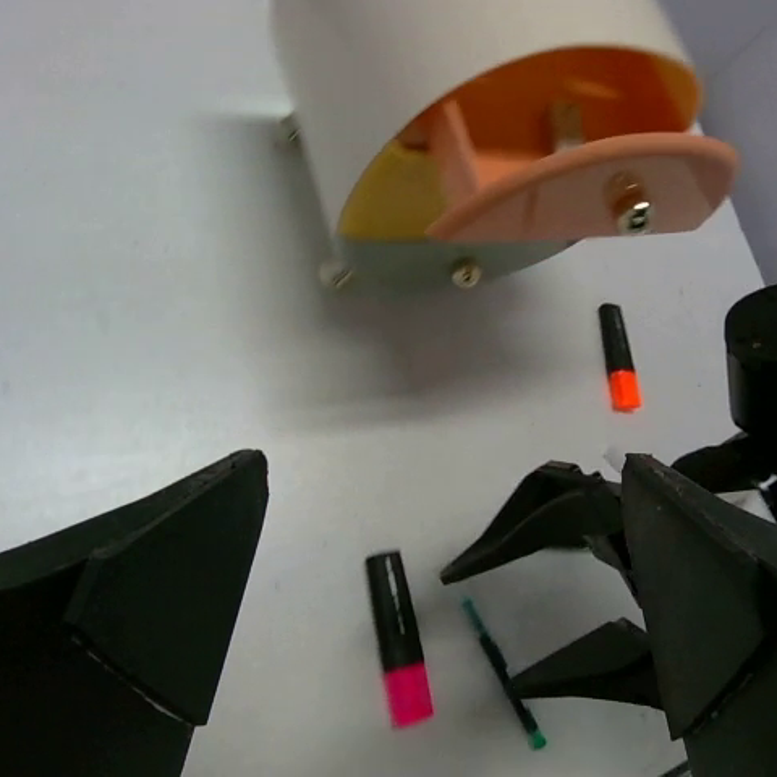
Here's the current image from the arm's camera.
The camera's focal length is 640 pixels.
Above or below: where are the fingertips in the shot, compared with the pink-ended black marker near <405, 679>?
above

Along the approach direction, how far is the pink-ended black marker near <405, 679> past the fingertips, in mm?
30mm

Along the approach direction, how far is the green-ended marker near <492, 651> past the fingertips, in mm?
58mm

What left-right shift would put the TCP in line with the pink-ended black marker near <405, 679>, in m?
0.031m to the left

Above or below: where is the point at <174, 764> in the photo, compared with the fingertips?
below

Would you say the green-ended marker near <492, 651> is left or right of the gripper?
right

